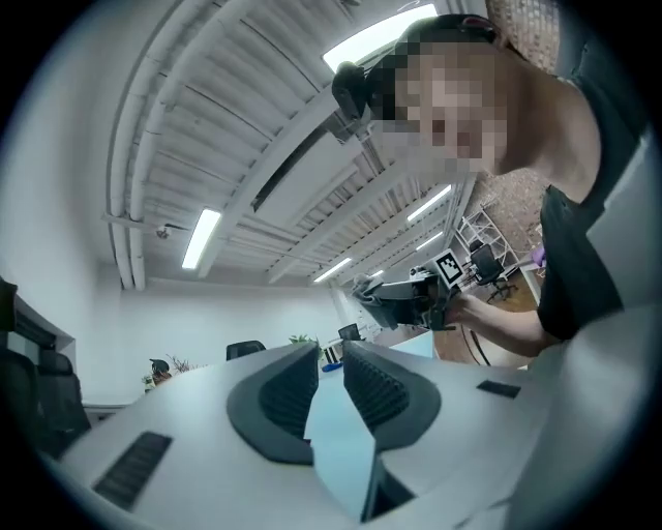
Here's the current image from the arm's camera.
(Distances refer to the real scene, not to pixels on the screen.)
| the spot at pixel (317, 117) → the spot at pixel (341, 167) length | 2.6 ft |
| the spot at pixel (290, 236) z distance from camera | 11.2 ft |
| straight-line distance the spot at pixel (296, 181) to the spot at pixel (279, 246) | 6.0 ft |
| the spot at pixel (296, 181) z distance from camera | 6.7 ft |
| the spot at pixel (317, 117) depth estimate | 4.8 ft |
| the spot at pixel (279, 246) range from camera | 11.6 ft |
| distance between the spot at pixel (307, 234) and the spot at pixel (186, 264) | 8.2 ft |
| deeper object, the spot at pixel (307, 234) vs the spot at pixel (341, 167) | the spot at pixel (307, 234) |
